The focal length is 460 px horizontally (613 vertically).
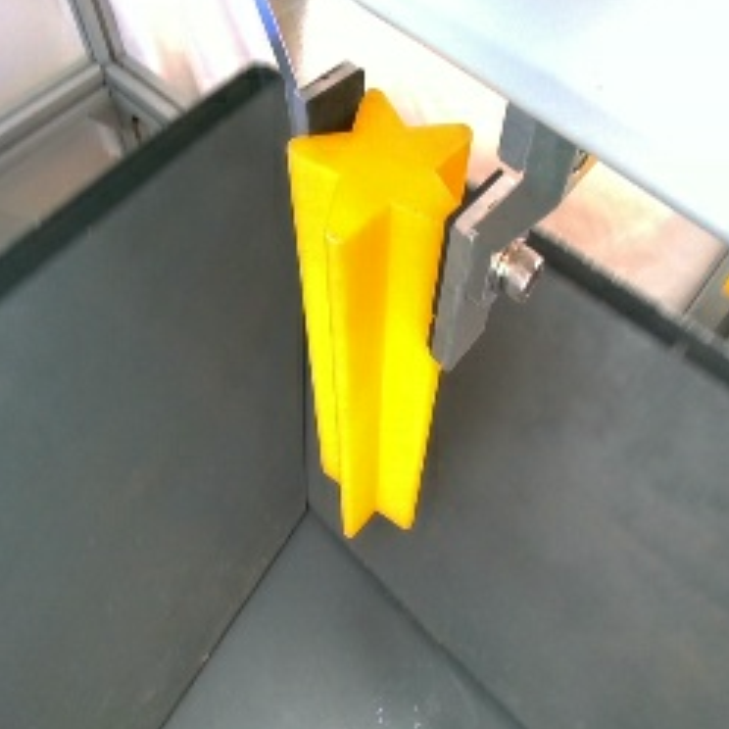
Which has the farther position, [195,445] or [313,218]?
[195,445]

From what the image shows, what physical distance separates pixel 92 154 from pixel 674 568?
877 mm

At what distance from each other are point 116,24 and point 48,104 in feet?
0.420

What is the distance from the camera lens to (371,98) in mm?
147

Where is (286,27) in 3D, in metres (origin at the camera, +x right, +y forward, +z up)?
(-0.021, 0.122, 0.067)

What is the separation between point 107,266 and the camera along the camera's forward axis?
0.886 feet

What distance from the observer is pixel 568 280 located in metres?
0.281

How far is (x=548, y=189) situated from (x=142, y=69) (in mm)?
734

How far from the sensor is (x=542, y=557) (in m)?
0.290

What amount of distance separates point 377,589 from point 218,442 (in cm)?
14.2

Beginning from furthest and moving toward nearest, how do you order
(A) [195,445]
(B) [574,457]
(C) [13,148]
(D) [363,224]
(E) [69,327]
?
(C) [13,148] > (A) [195,445] > (B) [574,457] > (E) [69,327] > (D) [363,224]

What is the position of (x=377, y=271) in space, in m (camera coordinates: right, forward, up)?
(0.004, 0.133, 0.020)

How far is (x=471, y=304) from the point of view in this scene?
116 millimetres

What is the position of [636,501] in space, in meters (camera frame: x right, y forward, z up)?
(0.159, 0.268, -0.060)

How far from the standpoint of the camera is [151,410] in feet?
0.942

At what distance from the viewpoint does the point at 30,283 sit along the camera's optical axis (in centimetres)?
24.7

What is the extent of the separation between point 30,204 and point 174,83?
0.903ft

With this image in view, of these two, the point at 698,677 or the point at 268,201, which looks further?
the point at 268,201

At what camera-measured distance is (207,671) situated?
315 mm

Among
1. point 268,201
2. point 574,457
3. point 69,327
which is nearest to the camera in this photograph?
point 69,327

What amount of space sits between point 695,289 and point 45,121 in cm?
78.9

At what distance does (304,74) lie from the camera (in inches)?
5.22

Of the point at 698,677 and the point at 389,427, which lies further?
the point at 698,677
